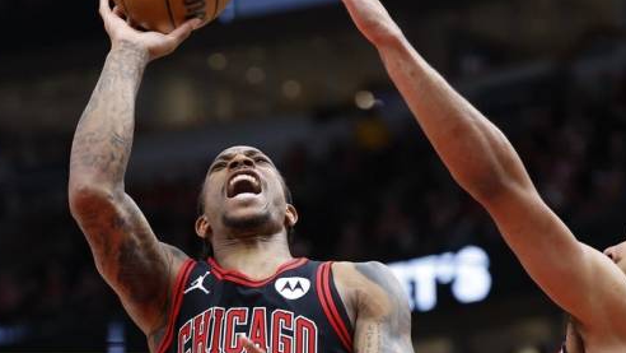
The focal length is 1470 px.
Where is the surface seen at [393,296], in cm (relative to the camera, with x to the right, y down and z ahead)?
(26, 38, 470)

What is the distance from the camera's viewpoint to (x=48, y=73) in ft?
92.1

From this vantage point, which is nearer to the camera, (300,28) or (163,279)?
(163,279)

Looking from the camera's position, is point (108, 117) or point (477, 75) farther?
point (477, 75)

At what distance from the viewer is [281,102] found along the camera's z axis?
27.6 m

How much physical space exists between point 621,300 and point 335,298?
3.42ft

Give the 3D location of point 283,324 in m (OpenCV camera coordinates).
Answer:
(-0.09, 0.46, 4.62)

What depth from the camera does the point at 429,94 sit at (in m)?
3.85

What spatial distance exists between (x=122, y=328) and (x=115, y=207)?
48.4ft

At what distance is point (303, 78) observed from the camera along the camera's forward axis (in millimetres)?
27320

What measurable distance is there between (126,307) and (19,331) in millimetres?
16030

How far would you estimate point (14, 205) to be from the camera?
83.5 feet

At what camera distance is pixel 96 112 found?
15.6 feet

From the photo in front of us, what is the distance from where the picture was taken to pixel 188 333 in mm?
4661

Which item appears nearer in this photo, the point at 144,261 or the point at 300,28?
the point at 144,261

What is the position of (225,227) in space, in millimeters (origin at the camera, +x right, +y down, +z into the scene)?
(-291, 170, 4926)

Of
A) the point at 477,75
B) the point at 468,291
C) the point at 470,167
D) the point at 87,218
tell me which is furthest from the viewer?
the point at 477,75

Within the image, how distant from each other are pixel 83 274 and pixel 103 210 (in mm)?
16944

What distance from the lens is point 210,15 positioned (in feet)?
17.0

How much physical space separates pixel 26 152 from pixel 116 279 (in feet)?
76.9

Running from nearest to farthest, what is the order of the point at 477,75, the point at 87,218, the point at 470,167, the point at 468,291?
the point at 470,167, the point at 87,218, the point at 468,291, the point at 477,75

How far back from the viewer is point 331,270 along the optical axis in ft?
15.7

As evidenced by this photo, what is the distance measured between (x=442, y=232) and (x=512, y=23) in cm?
786
